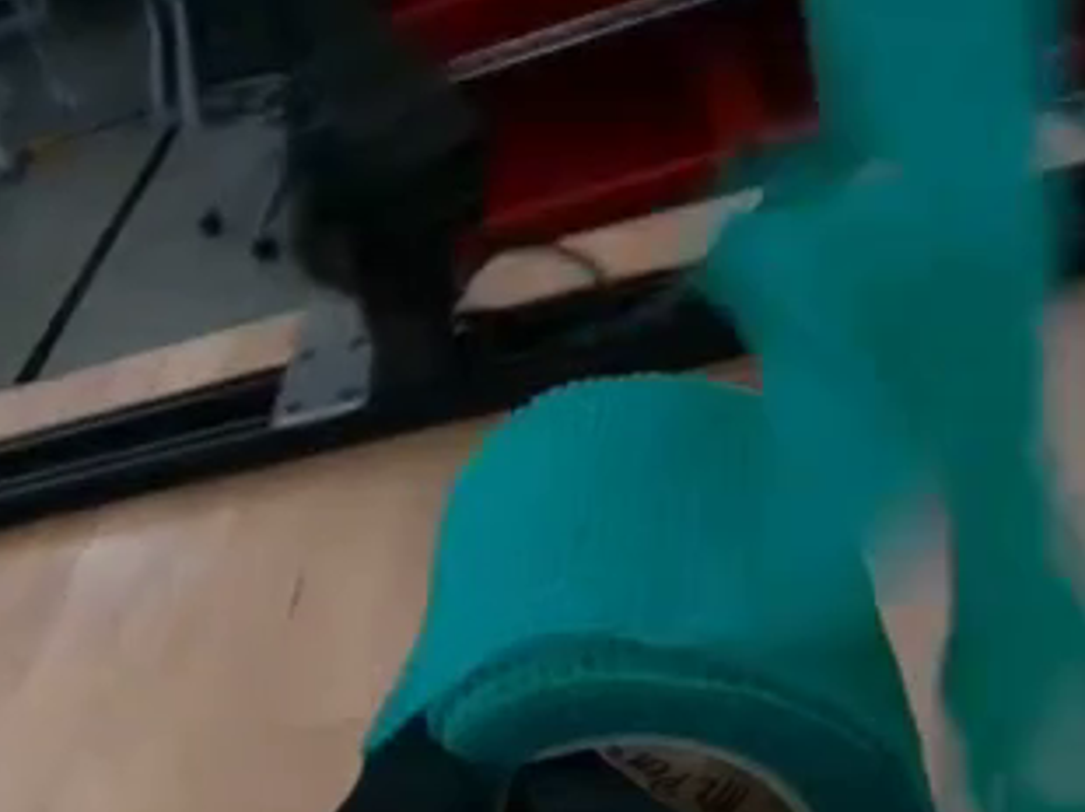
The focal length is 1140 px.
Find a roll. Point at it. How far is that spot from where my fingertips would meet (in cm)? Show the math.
Where the fingertips would meet: pixel (483, 771), depth ≈ 11.0 cm
Roll: pixel (617, 638), depth ≈ 9.2 cm
Ahead = object depth - fingertip depth = 9.2 - 11.0 = -1.8 cm
Right of the fingertips ≈ 0.9 cm
Down from the fingertips ≈ -1.4 cm
Total distance = √(ahead² + right² + down²) = √((-1.8)² + 0.9² + (-1.4)²) = 2.5 cm
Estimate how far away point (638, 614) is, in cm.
9.4
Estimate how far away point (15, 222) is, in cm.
411.8
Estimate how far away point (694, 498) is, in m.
0.107
